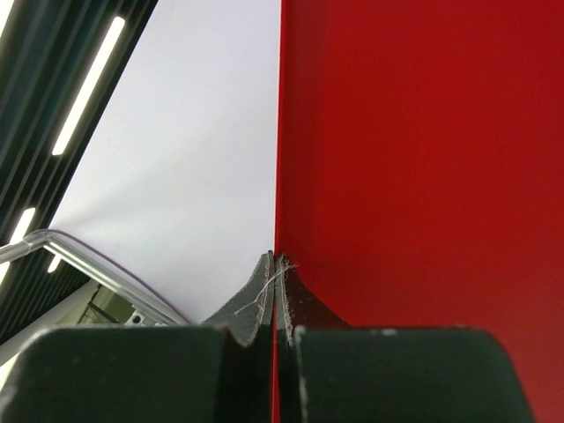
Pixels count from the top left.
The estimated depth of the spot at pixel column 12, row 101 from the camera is 221.9cm.
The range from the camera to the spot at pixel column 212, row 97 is 82.5cm.
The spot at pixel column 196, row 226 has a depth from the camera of 92.2cm.
